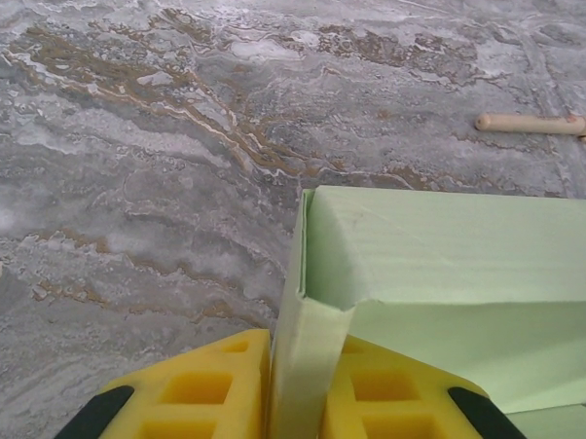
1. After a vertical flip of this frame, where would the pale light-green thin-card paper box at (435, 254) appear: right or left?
Right.
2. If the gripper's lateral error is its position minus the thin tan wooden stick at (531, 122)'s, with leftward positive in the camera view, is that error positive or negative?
Positive.
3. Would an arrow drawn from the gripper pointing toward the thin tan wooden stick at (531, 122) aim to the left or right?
Right.
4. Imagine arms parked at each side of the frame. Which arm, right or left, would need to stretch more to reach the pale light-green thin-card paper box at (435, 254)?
Left.
